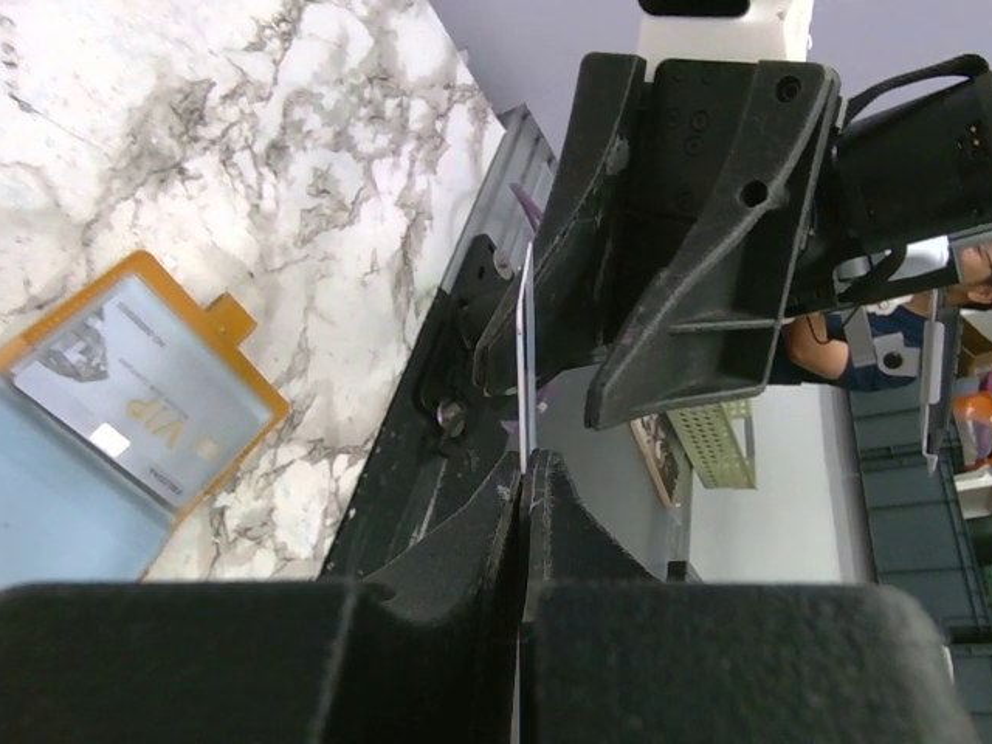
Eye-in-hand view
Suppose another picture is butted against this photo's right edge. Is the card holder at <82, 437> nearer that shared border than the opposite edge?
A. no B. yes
A
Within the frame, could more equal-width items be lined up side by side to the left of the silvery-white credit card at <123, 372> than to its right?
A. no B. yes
A
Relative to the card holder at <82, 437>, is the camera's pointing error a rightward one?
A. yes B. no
A
